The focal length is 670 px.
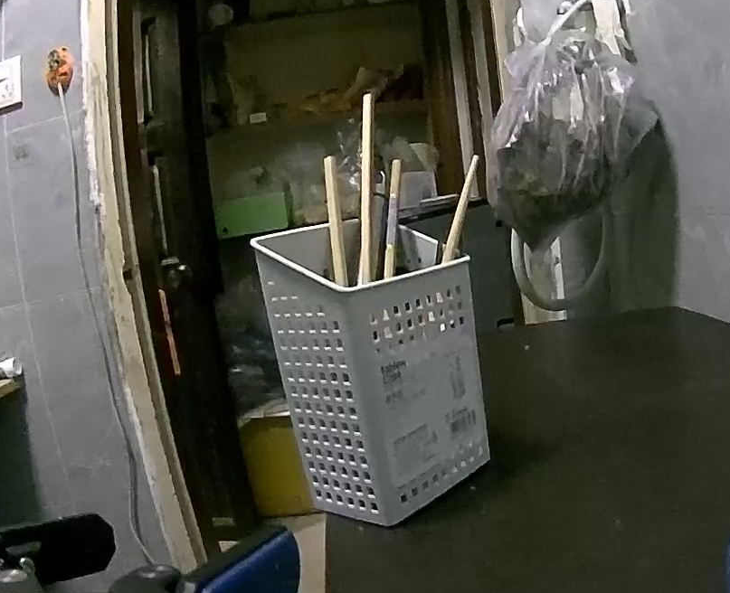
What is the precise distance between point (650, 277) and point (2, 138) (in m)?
1.130

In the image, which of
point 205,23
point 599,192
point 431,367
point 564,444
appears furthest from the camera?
point 205,23

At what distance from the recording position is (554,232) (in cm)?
86.2

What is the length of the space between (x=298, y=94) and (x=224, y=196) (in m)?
0.436

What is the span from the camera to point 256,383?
1988mm

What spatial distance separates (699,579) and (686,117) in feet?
2.227

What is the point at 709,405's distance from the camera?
483 mm

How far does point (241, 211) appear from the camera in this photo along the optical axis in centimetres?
227.1

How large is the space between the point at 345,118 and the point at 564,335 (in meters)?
1.701

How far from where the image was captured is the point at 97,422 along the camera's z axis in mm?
1132

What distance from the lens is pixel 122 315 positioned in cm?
112.8

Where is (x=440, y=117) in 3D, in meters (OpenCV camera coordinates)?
(0.247, -0.630, 2.293)

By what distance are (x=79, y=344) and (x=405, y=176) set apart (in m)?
1.415

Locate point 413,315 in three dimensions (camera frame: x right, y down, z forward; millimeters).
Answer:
(28, 11, 391)

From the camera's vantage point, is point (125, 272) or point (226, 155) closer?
point (125, 272)

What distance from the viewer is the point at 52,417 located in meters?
1.127

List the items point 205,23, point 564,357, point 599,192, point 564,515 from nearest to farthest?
point 564,515 < point 564,357 < point 599,192 < point 205,23

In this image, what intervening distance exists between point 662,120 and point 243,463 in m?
1.492

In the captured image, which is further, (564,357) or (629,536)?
(564,357)

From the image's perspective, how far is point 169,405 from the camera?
1210mm

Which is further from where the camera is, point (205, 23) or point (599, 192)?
point (205, 23)

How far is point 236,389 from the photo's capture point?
6.507 feet

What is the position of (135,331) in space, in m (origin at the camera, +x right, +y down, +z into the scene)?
(-0.407, 0.052, 1.135)
